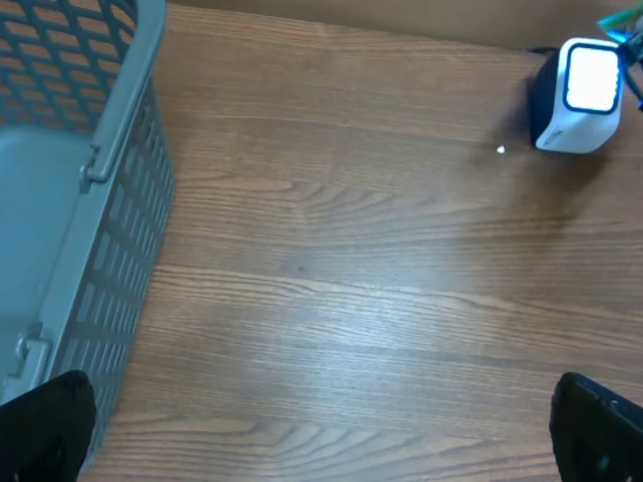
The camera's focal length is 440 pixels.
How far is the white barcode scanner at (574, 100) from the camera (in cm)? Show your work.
Actual span ≈ 14.1 cm
Opposite edges: (571, 151), (580, 37)
Span in the image = √((580 - 571)² + (151 - 37)²) = 114 px
Depth = focal length × actual span / span in the image = 440 × 14.1 / 114 = 54.4 cm
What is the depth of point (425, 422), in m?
0.487
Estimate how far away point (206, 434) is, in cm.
46.5
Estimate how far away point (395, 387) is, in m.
0.495
